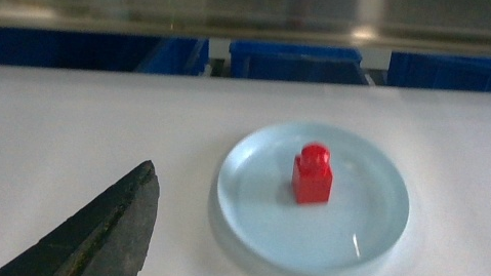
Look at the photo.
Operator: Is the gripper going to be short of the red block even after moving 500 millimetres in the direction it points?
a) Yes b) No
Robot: b
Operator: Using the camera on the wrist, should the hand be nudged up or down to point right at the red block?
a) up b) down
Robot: b
